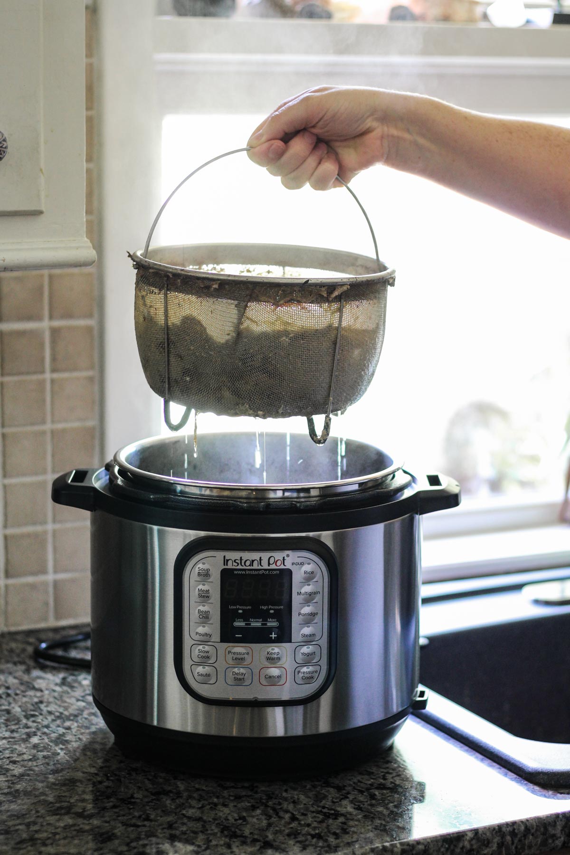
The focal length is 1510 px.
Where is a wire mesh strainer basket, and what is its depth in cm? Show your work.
Location: (259, 327)
Edges: (136, 319), (382, 334)
Span in the image = √((382 − 136)² + (334 − 319)²) = 246 px
True span ≈ 19.4 cm
Distance = focal length × true span ÷ span in the image = 1510 × 19.4 ÷ 246 = 119.1 cm
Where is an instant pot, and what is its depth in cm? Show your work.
Location: (254, 597)
Edges: (55, 501), (418, 648)
Span in the image = √((418 − 55)² + (648 − 501)²) = 392 px
True span ≈ 31.3 cm
Distance = focal length × true span ÷ span in the image = 1510 × 31.3 ÷ 392 = 120.6 cm
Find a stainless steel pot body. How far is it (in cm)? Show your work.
Location: (153, 630)
Edges: (91, 628), (417, 632)
Span in the image = √((417 − 91)² + (632 − 628)²) = 326 px
True span ≈ 26.3 cm
Distance = focal length × true span ÷ span in the image = 1510 × 26.3 ÷ 326 = 121.8 cm
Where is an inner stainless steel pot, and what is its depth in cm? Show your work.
Location: (255, 466)
Edges: (114, 463), (401, 466)
Span in the image = √((401 − 114)² + (466 − 463)²) = 287 px
True span ≈ 26.3 cm
Distance = focal length × true span ÷ span in the image = 1510 × 26.3 ÷ 287 = 138.4 cm
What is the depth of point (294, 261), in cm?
133.4
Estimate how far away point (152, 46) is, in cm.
151.5
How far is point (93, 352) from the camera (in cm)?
154.1
